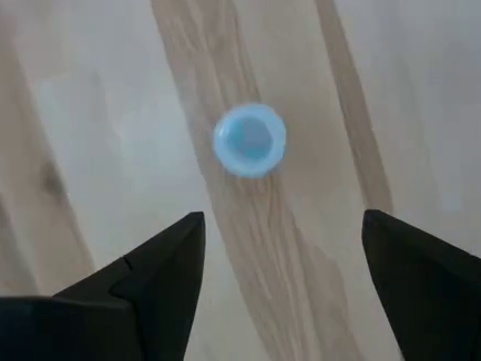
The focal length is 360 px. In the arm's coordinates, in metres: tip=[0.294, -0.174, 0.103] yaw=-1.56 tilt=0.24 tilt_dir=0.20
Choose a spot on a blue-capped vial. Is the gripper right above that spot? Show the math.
Blue-capped vial: pixel (249, 137)
Going straight down, the gripper lands at: (276, 175)
Gap right in the image ≈ -0.013 m
Gap up in the image ≈ 0.026 m
Image right, in the arm's axes = (cos(yaw), sin(yaw)) = (cos(-1.56), sin(-1.56)) = (0.011, -1.000)
Image up, in the arm's axes = (-sin(yaw), cos(yaw)) = (1.000, 0.011)
Move = gap right × image right + gap up × image up = -0.013 × (0.011, -1.000) + 0.026 × (1.000, 0.011) = (0.026, 0.013) m
Target = tip + move = (0.294, -0.174) + (0.026, 0.013) = (0.320, -0.161) m
Length of the move = √(0.026² + 0.013²) = 0.029 m
Lined up (within 0.02 m)? 0.029 ≥ 0.02, so no
